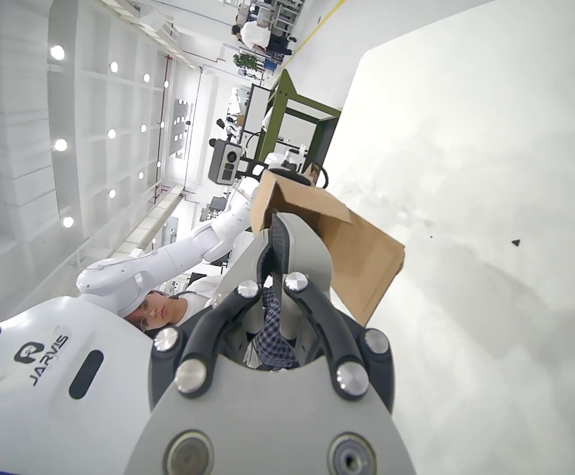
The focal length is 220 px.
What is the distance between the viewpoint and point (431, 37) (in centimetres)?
33.5

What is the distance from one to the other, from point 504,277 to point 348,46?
2.347 m

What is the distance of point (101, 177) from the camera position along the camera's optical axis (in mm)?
4506

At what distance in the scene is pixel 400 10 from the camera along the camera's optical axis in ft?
3.983

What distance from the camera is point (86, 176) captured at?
4134 millimetres

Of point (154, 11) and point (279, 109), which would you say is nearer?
point (279, 109)

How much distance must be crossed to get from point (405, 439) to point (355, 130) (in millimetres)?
605

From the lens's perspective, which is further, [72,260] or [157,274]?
[72,260]

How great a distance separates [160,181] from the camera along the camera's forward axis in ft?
21.243

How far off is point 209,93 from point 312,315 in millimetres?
7231

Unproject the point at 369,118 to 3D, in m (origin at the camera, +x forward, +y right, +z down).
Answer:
(0.483, 0.200, -0.254)

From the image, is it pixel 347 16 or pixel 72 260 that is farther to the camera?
pixel 72 260

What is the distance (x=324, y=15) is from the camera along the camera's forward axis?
2.482 m

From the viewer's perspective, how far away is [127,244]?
5368 millimetres

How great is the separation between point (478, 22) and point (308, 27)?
395.1 cm

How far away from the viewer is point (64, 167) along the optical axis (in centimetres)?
359.2

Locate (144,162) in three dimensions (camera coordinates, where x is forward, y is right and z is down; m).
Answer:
(5.906, -3.906, -1.889)
